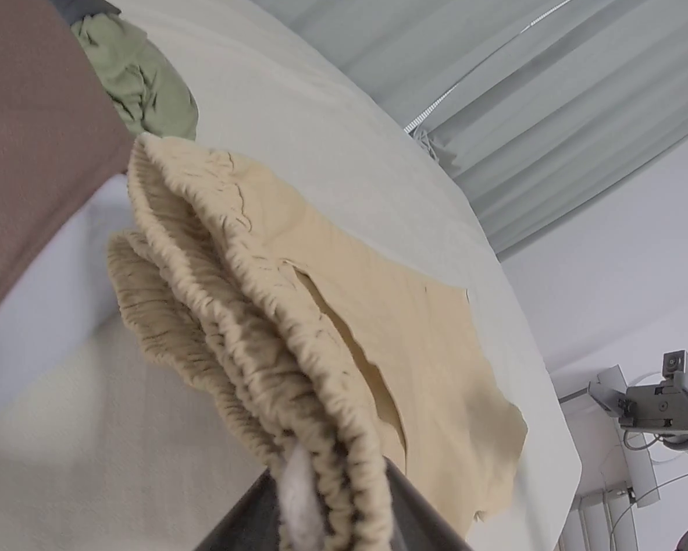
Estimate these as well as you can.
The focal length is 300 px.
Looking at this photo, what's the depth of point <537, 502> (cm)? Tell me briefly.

The camera is 35.2 cm from point <537, 502>.

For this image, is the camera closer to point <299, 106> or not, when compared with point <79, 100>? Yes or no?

No.

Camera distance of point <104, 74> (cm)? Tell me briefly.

It's roughly 14.0 cm from the lens.

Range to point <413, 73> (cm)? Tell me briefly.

About 109.1 cm.

